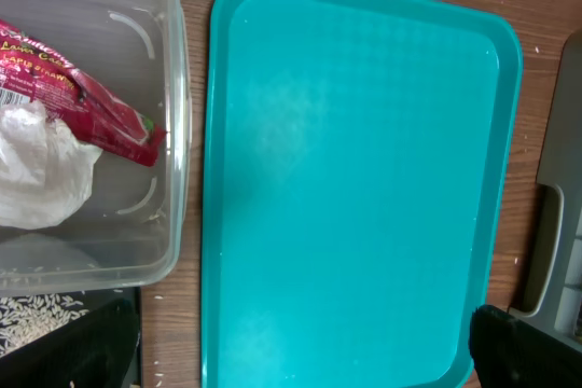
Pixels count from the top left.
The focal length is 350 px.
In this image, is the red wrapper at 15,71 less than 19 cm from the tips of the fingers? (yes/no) No.
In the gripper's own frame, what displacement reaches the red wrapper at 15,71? Left by 18.8 cm, up by 4.5 cm, forward by 16.7 cm.
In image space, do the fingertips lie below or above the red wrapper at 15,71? Below.
